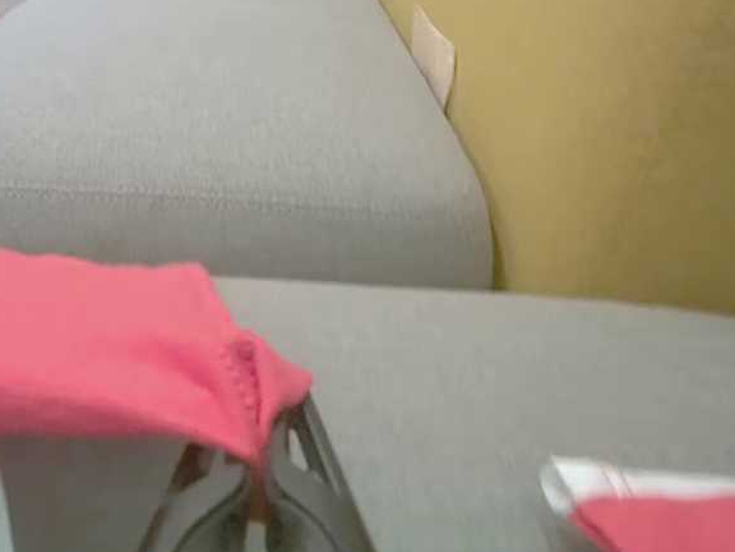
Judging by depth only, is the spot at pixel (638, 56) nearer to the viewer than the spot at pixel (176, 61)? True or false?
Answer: true
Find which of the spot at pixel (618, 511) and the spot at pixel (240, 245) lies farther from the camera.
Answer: spot at pixel (240, 245)
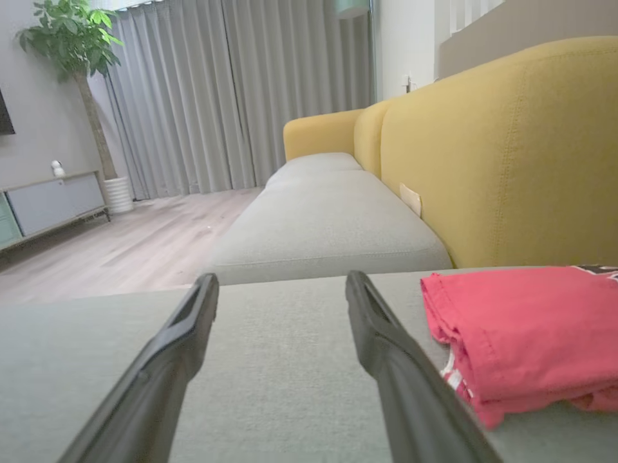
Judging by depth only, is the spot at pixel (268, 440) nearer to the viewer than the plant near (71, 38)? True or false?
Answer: true
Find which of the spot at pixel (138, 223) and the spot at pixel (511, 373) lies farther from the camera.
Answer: spot at pixel (138, 223)
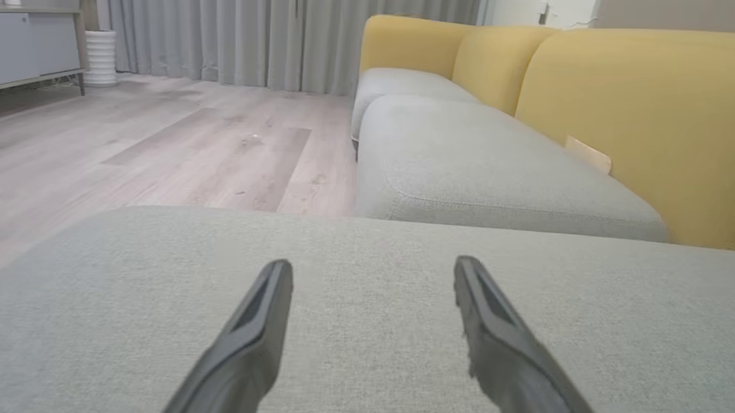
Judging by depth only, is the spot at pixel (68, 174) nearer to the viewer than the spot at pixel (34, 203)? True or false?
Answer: false
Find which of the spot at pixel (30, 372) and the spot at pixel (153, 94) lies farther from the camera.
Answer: spot at pixel (153, 94)
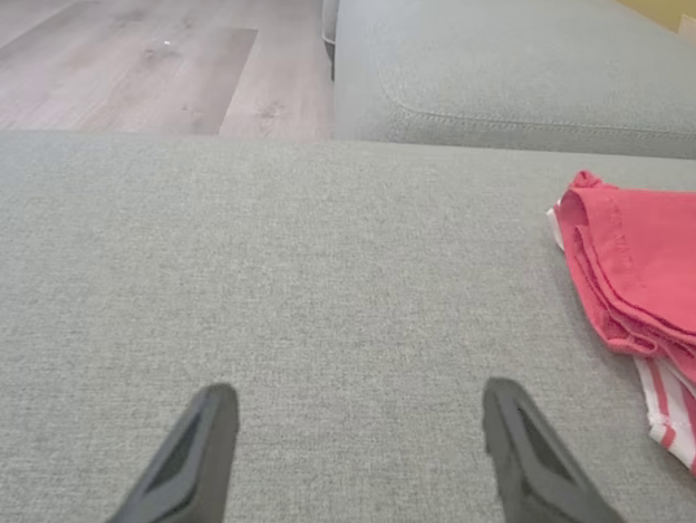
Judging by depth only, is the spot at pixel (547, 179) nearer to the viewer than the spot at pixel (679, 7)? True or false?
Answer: true
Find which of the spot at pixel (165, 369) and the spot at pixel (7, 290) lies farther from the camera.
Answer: spot at pixel (7, 290)
